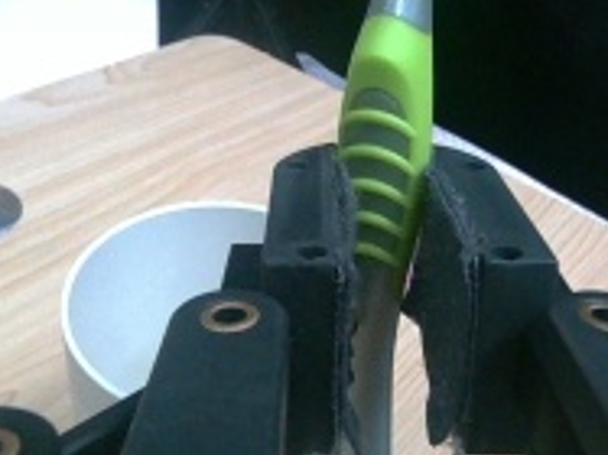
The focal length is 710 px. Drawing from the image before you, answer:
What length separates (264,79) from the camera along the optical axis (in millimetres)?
475

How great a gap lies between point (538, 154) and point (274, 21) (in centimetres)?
60.8

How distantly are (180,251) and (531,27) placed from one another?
112.1cm

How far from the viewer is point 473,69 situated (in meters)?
1.286

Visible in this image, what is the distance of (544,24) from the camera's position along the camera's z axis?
115.9cm

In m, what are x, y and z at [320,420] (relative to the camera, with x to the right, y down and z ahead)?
(0.002, 0.022, 0.082)

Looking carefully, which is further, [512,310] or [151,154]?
[151,154]

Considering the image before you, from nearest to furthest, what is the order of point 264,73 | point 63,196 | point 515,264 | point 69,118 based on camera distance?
1. point 515,264
2. point 63,196
3. point 69,118
4. point 264,73

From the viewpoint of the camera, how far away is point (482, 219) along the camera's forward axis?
0.281 ft

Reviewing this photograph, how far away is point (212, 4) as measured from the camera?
4.639 feet

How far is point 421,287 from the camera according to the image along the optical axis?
9.7 centimetres

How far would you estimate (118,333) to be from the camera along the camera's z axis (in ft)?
0.647

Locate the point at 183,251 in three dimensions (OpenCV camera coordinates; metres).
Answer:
(-0.034, 0.007, 0.202)

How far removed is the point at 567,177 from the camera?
122.2 cm

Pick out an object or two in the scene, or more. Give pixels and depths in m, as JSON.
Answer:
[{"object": "white cup", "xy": [112, 284], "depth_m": 0.189}]

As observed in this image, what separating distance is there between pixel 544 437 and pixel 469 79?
1284mm

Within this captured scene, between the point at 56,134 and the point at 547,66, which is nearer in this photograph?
the point at 56,134

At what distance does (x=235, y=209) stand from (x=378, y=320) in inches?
4.15
